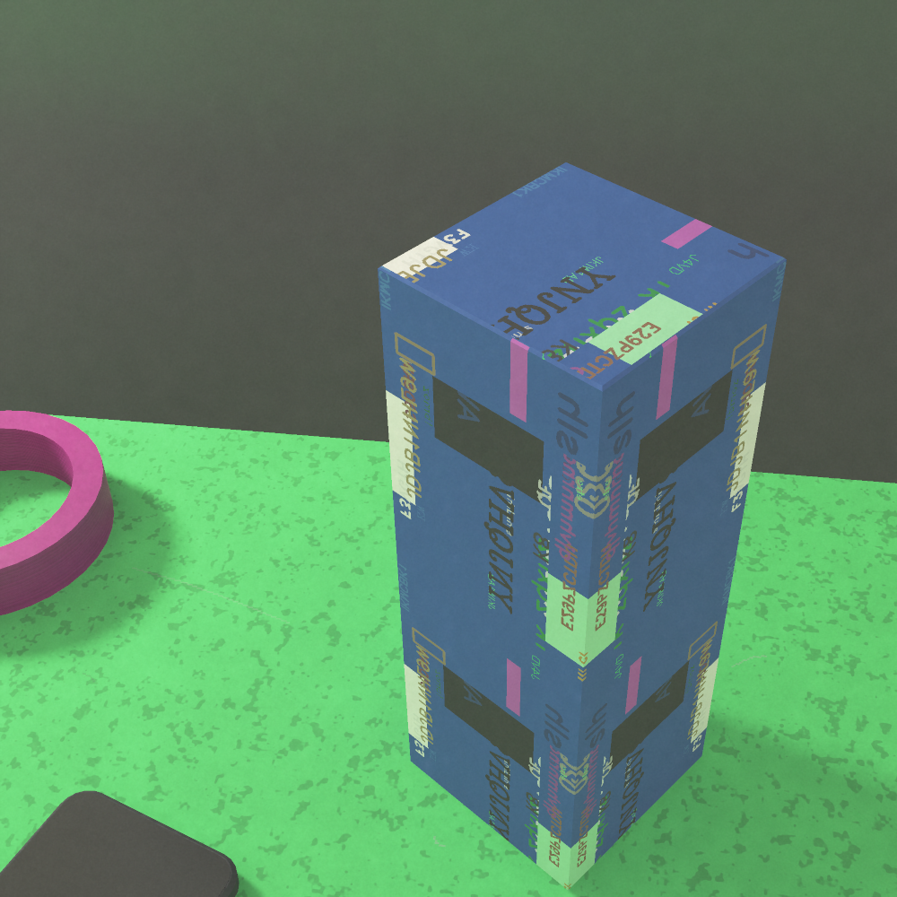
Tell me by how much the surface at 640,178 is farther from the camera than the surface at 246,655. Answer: It's 9.0 inches farther away.
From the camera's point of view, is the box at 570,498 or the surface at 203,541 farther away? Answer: Looks like the surface at 203,541.
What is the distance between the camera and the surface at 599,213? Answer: The camera is 13.7 inches from the surface at 599,213.
